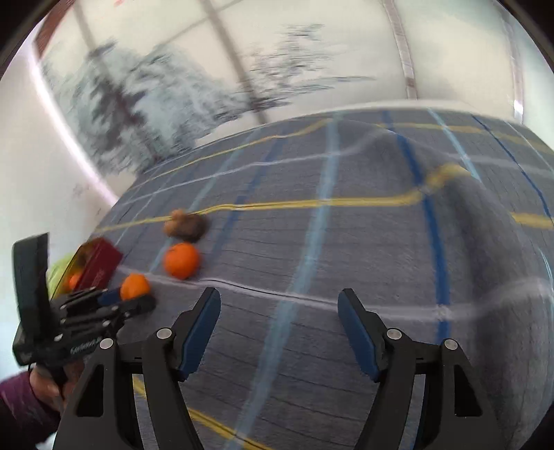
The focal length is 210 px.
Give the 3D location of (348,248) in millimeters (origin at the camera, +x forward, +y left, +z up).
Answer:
(161, -56, -12)

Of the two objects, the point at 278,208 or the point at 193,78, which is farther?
the point at 193,78

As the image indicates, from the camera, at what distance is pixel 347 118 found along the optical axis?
359 mm

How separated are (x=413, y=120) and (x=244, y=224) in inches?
13.44

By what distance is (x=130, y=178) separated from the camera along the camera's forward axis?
869 millimetres

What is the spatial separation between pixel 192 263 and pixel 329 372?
6.14 inches

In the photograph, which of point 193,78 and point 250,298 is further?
point 193,78

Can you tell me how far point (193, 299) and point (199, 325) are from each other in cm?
11.0

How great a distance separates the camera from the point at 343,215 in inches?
7.40

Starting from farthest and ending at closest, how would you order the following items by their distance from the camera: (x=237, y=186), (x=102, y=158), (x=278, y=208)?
(x=102, y=158)
(x=237, y=186)
(x=278, y=208)

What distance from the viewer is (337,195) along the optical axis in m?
0.209

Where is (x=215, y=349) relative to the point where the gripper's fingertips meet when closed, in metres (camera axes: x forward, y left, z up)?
(0.006, 0.047, -0.049)

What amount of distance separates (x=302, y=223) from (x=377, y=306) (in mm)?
105

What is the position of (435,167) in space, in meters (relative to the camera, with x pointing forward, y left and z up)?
(0.145, -0.141, 0.058)

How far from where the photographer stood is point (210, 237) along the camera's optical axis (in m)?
0.236

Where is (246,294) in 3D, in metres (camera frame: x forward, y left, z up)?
(0.163, 0.024, -0.049)

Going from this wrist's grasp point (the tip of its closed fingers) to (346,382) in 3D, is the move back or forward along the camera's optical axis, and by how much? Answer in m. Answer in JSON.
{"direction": "back", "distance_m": 0.034}

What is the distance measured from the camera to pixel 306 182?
244 mm

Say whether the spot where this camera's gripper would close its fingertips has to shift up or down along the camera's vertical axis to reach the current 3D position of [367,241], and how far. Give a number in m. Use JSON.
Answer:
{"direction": "up", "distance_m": 0.030}

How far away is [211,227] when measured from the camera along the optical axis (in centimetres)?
24.9

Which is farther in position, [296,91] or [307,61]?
[296,91]

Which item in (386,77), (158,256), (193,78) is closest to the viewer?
(158,256)

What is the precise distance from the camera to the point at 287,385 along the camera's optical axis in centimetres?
10.5

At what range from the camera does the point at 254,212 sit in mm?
239

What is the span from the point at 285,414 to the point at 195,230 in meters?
0.207

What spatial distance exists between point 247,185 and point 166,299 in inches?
7.25

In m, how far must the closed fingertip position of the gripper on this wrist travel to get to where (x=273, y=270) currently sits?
0.044
